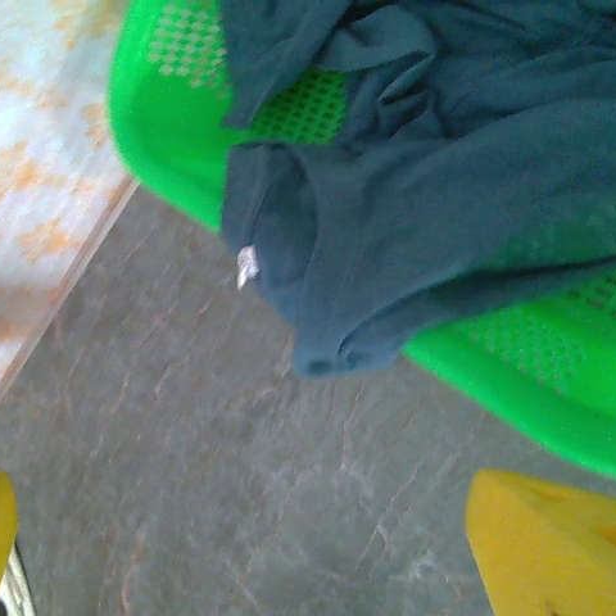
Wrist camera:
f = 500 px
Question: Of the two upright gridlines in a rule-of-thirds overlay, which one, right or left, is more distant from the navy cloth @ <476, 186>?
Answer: left

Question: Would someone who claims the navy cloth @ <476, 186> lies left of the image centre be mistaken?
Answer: yes

